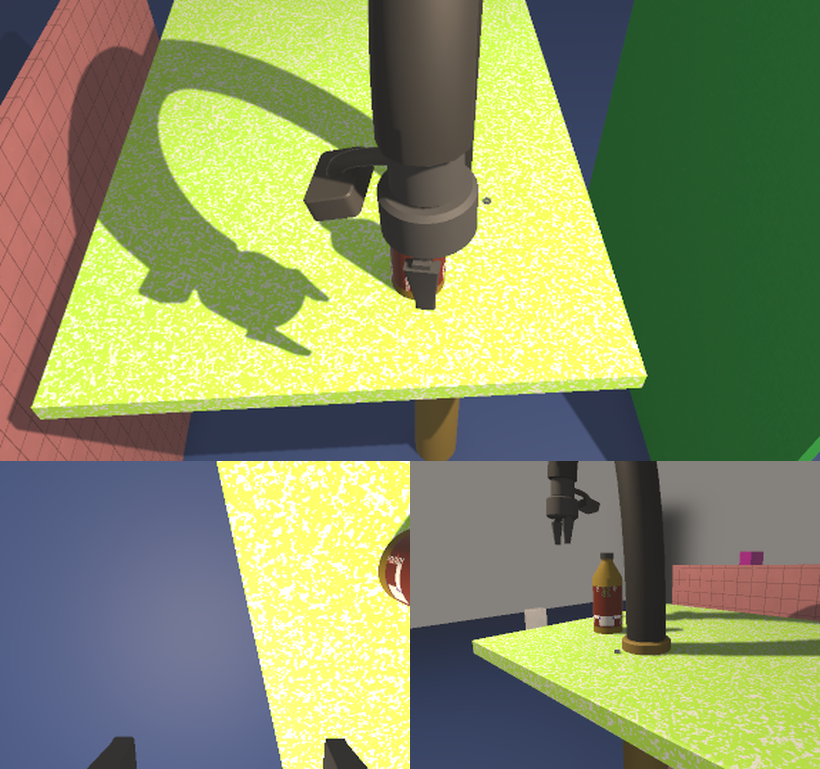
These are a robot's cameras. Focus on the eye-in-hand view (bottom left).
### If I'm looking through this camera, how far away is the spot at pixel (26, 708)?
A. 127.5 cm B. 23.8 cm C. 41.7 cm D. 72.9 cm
A.

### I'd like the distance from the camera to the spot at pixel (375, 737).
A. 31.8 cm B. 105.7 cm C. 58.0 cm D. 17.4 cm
A.

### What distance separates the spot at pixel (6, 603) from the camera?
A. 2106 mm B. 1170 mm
B.

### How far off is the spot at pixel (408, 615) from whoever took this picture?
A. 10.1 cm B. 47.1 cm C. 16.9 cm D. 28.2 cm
D.

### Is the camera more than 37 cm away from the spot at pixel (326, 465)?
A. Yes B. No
B.

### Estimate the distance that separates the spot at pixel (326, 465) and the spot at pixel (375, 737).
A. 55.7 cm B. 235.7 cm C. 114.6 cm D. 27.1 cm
D.

